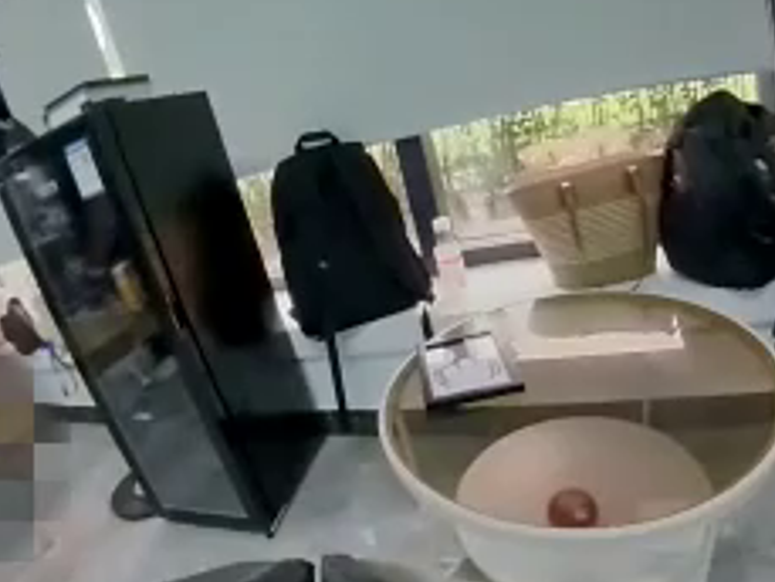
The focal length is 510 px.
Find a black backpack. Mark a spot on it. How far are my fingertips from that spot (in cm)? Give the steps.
Where the fingertips would meet: pixel (284, 541), depth ≈ 10.7 cm
Black backpack: pixel (353, 269), depth ≈ 134.0 cm
Forward = object depth - fingertip depth = 134.0 - 10.7 = 123.3 cm
Right of the fingertips ≈ 10.4 cm
Down from the fingertips ≈ -13.6 cm
Straight-line distance = √(forward² + right² + down²) = √(123.3² + 10.4² + (-13.6)²) = 124.5 cm
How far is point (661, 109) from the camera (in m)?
1.201
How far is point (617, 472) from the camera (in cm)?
75.4
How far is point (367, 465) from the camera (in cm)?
147.5
